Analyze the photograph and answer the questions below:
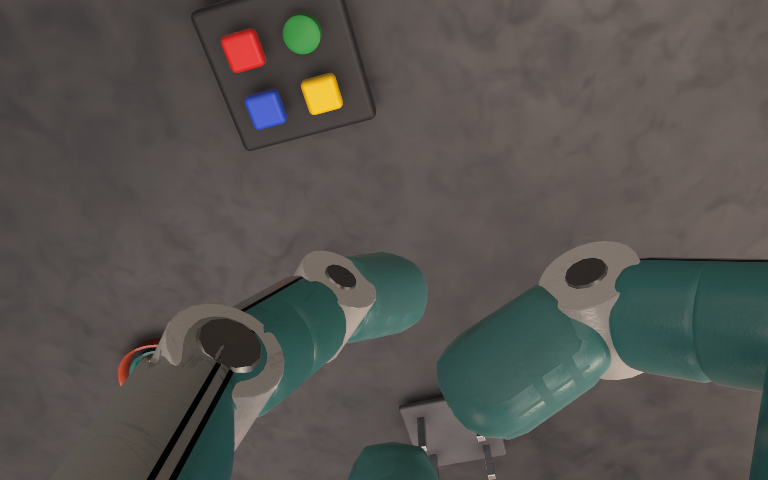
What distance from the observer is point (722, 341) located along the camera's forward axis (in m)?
0.074

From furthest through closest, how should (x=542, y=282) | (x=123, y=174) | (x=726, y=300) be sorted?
(x=123, y=174) > (x=542, y=282) > (x=726, y=300)

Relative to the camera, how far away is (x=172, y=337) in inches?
3.09

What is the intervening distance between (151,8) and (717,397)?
65.8cm

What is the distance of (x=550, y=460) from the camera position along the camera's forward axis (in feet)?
2.216

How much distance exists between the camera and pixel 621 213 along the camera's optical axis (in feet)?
1.689

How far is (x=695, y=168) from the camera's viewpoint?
0.493 metres

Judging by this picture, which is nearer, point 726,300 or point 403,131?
point 726,300

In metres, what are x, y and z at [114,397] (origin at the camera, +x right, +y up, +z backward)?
(-0.034, -0.020, -0.073)

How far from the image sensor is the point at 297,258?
1.776ft

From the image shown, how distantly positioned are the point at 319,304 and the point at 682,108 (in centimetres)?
45.9

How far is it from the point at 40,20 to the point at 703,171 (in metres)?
0.543

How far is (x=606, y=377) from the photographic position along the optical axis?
0.308 ft

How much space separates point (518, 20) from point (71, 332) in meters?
0.512

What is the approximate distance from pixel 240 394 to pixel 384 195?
436mm

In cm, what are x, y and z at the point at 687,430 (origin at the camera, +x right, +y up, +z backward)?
(33.8, -21.2, -64.9)

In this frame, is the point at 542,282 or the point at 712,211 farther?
the point at 712,211

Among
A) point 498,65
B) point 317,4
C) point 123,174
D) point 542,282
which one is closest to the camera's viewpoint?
point 542,282

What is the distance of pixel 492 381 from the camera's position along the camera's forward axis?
8.7 cm

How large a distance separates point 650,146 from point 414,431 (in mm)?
375

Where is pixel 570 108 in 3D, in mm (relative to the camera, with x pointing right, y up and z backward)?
(150, 106, -468)

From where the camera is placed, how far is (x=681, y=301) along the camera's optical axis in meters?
0.078

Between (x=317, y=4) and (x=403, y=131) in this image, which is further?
(x=403, y=131)
